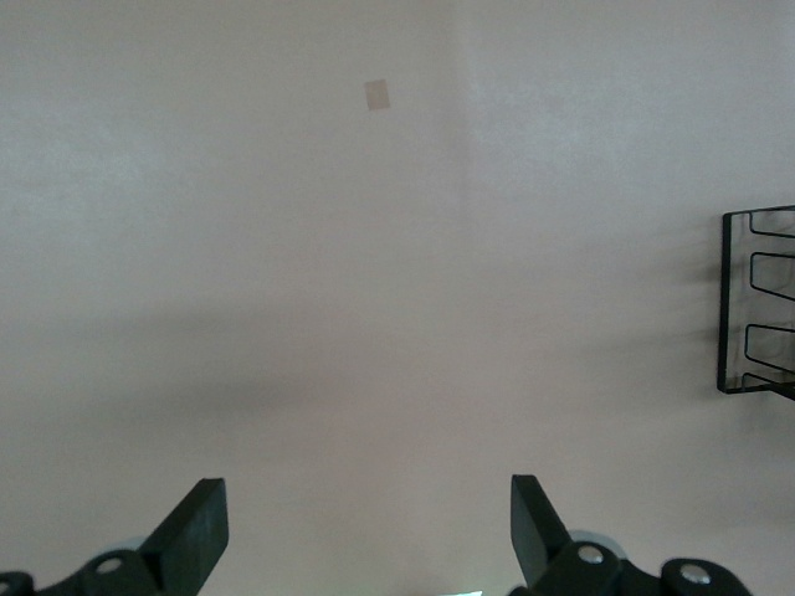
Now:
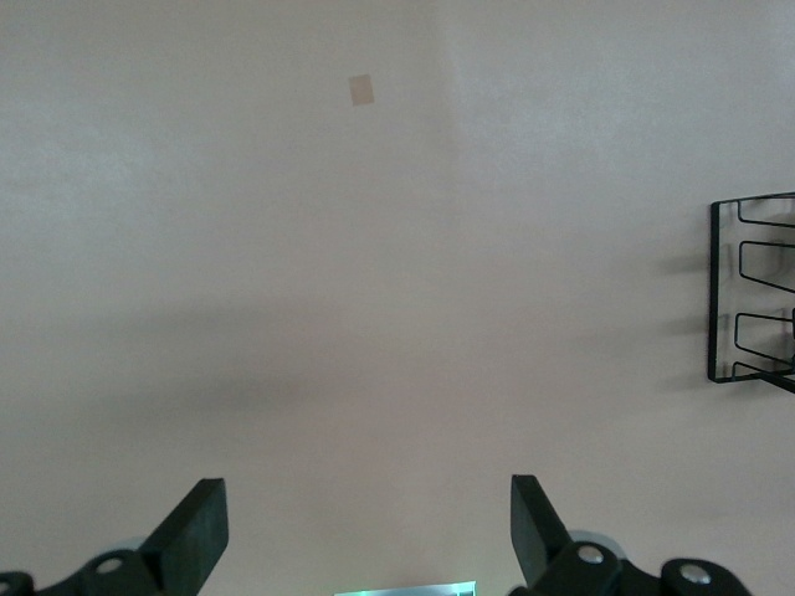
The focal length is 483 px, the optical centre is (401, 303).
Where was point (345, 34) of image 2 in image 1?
[362, 38]
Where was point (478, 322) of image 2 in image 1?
[490, 329]
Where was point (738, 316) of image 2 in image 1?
[748, 327]
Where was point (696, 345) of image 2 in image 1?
[706, 356]
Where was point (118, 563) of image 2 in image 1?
on the gripper
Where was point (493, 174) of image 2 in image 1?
[507, 181]
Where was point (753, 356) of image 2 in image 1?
[763, 368]
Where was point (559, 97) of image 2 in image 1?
[574, 106]
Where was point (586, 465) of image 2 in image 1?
[595, 474]
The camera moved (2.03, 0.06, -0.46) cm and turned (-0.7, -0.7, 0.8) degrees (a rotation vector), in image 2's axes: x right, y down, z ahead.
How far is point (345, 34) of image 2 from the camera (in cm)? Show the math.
Same point in image 1: (362, 38)
Lens distortion: small
Corrected for the turn = (362, 38) rotated by (0.7, 0.7, -0.8) degrees = (364, 31)
Disparity in x = 364 − 345 = 19 px
Pixels from centre = 364 − 401 = -37 px
Depth = (focal length × move right − pixels from centre × move ahead) ÷ disparity = (483 × 2.03 − (-37) × (-0.46)) ÷ 19 = (980.49 − 17.02) ÷ 19 = 963.47 ÷ 19 = 50.7 cm
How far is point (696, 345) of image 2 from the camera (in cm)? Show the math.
Same point in image 1: (706, 356)
Lens distortion: small
Corrected for the turn = (706, 356) rotated by (0.7, 0.7, -0.8) degrees = (715, 346)
Disparity in x = 715 − 696 = 19 px
Pixels from centre = 715 − 401 = 314 px
Depth = (focal length × move right − pixels from centre × move ahead) ÷ disparity = (483 × 2.03 − 314 × (-0.46)) ÷ 19 = (980.49 − (-144.44)) ÷ 19 = 1124.93 ÷ 19 = 59.2 cm
